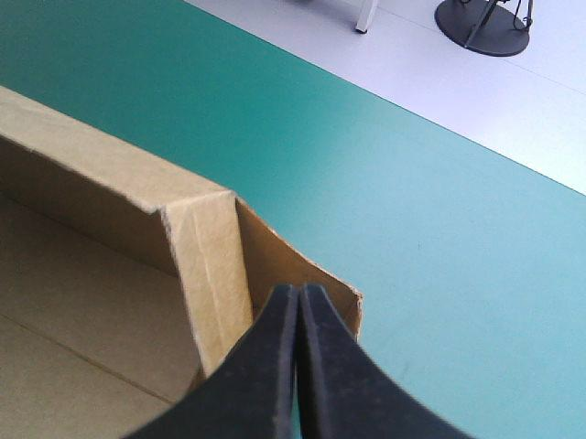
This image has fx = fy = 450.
Along the gripper's pointing direction, how far is the fingertip plane from the box at [139, 267]? Answer: ~30.5 centimeters.
With respect to the gripper, is the box at [139, 267] located on the left or on the right? Answer: Left.
